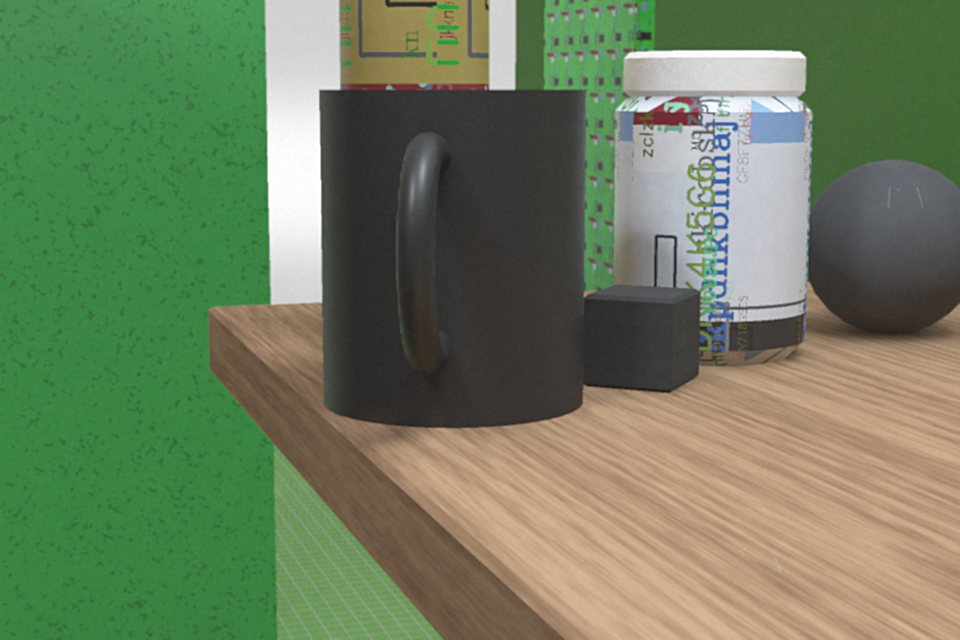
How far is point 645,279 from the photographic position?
53.6 cm

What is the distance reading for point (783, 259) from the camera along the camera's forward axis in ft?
1.744

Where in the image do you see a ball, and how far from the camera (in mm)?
(887, 247), 570 mm

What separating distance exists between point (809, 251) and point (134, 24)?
150.8 centimetres

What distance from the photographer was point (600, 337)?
19.42 inches

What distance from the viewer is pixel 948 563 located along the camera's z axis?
1.029 feet

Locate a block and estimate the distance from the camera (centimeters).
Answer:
[641, 338], 48.8 centimeters

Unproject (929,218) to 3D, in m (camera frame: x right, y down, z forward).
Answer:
(0.164, -0.037, 0.571)

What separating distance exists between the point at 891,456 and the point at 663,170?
156mm

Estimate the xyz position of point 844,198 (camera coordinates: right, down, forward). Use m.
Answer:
(0.136, -0.045, 0.584)

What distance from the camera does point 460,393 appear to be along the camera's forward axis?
0.436 metres

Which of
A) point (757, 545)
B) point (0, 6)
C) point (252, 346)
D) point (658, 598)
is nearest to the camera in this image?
point (658, 598)

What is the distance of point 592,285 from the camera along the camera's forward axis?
308.9cm

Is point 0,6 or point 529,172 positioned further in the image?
point 0,6

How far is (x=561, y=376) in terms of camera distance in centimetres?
45.1

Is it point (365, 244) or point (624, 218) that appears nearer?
point (365, 244)

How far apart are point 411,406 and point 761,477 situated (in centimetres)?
10.5

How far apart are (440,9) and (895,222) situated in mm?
183

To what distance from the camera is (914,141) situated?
12.489 ft
